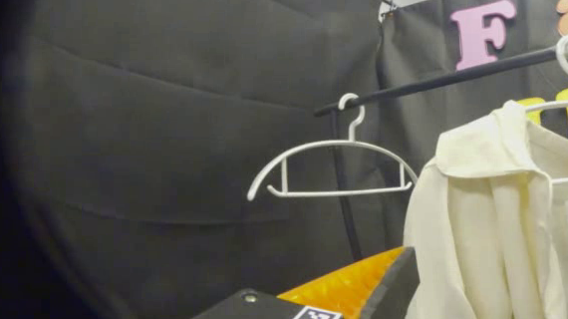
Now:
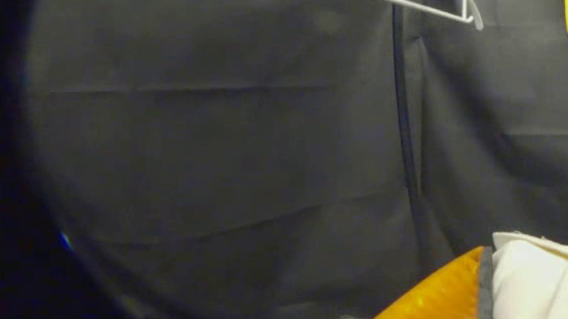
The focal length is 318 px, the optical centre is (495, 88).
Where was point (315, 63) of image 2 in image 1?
[280, 203]
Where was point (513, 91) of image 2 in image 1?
hidden
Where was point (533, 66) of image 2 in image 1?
hidden
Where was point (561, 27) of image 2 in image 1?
hidden
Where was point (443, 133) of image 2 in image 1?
hidden
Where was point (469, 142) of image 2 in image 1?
hidden
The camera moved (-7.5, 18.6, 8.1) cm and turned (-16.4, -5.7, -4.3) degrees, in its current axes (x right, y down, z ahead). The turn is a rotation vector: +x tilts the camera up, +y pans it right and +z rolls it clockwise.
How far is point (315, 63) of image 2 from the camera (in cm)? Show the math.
In image 1: (280, 203)
Lens distortion: too large to triangulate
Depth by eye ≈ 76.9 cm
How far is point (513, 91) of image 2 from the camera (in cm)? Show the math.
In image 1: hidden, so can't triangulate
Depth by eye ≈ 98.7 cm
